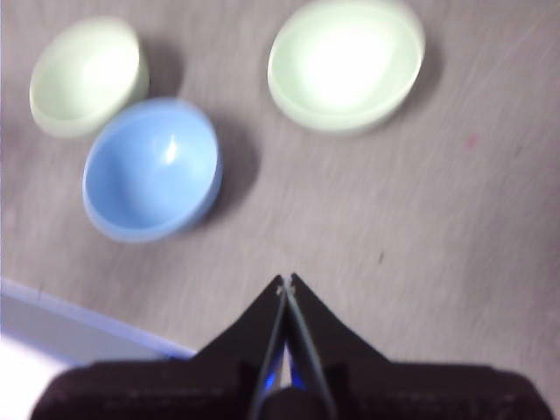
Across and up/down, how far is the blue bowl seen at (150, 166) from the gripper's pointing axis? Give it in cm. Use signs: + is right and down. -14.5, 3.9
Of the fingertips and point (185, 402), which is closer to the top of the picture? the fingertips
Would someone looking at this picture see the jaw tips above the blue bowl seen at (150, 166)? no
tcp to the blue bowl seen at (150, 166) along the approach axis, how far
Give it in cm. 29.6
